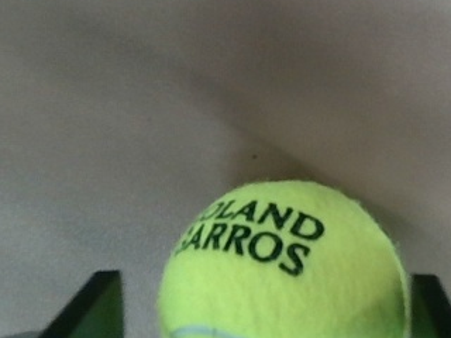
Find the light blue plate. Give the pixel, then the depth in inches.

No light blue plate in view, so I can't say.

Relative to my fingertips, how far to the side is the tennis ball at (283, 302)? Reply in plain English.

About 0.2 inches right.

